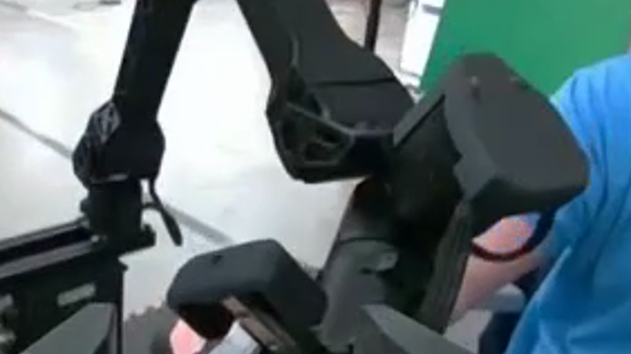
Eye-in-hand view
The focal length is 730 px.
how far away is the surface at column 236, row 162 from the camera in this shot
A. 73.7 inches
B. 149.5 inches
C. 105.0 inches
B
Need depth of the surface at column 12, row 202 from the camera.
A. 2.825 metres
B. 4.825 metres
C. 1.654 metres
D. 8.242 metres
A
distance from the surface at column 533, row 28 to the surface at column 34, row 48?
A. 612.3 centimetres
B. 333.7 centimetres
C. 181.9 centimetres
B
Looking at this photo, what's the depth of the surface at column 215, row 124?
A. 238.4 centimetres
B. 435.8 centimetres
B
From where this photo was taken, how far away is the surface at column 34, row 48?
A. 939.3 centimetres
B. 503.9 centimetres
B
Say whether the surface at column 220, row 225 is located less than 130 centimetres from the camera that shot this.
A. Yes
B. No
B
